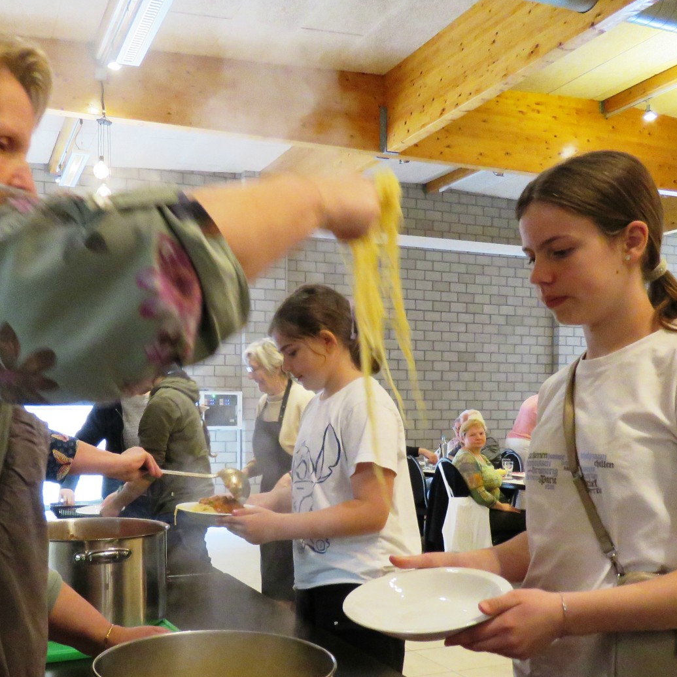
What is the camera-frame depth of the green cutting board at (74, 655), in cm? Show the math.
Edge pixels: (46, 654), (178, 628)
Actual size parallel to the image plane ≈ 24.7 cm
Size in pixels = √((178 − 46)² + (654 − 628)²) = 135 px
Focal length ≈ 810 px
Distance = focal length × actual size ÷ size in pixels = 810 × 24.7 ÷ 135 = 148.2 cm
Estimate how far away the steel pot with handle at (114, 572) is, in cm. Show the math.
Edge pixels: (49, 565), (166, 565)
Actual size parallel to the image plane ≈ 21.0 cm
Size in pixels = 166 − 49 = 117 px
Distance = focal length × actual size ÷ size in pixels = 810 × 21.0 ÷ 117 = 145.4 cm
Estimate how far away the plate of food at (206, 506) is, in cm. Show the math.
Edge pixels: (175, 508), (243, 504)
Actual size parallel to the image plane ≈ 19.1 cm
Size in pixels = √((243 − 175)² + (508 − 504)²) = 68 px
Distance = focal length × actual size ÷ size in pixels = 810 × 19.1 ÷ 68 = 227.5 cm
